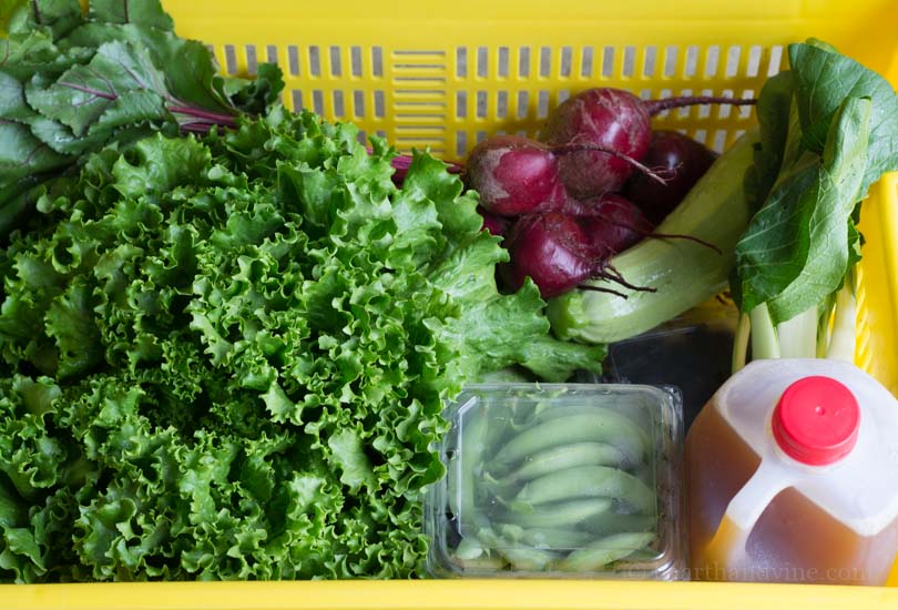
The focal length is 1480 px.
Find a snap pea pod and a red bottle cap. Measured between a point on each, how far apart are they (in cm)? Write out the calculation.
Snap pea pod: at (578, 434), depth ≈ 71.5 cm
Red bottle cap: at (816, 420), depth ≈ 63.3 cm
Gap across the image ≈ 9.5 cm
Depth gap = 71.5 - 63.3 = 8.2 cm
Straight-line distance = sqrt(gap across the image^2 + depth gap^2) = sqrt(9.5^2 + 8.2^2) = 12.5 cm
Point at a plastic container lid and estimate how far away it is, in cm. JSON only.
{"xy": [560, 483], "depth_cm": 70.0}
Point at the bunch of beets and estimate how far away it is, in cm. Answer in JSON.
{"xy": [584, 185], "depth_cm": 82.1}
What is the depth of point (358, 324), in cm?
67.1
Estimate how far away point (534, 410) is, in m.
0.727
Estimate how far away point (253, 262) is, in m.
0.673
